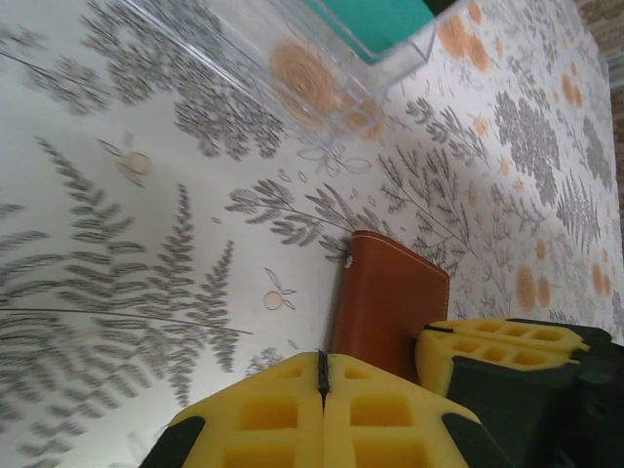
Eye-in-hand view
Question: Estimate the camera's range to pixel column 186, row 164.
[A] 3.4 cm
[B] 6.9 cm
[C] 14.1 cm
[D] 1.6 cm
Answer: C

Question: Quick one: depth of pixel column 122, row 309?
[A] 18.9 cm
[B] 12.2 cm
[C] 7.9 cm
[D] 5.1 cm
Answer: B

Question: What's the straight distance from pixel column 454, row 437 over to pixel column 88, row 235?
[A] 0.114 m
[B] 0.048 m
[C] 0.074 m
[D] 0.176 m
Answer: A

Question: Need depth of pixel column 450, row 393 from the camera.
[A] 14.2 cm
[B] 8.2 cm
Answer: A

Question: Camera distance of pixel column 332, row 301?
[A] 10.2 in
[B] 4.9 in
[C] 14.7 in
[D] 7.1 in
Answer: D

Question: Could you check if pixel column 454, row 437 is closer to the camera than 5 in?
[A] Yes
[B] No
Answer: A

